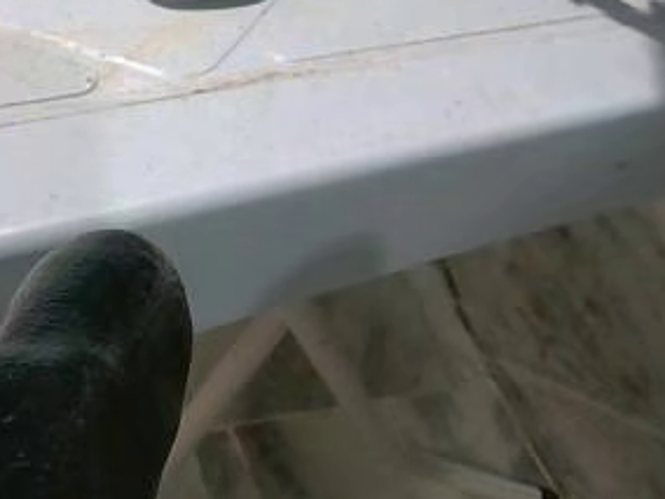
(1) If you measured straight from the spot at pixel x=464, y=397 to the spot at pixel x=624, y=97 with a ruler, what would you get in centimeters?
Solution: 82.3 cm
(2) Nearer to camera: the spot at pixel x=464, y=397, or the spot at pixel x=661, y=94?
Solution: the spot at pixel x=661, y=94
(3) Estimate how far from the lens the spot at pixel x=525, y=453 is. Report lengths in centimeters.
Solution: 98.7 cm
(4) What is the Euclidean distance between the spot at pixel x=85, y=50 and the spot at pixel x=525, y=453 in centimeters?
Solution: 87.2 cm
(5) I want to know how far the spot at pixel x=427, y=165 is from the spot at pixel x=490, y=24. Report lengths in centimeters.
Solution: 5.0 cm
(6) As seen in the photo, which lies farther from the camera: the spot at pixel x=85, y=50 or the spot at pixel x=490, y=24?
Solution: the spot at pixel x=490, y=24
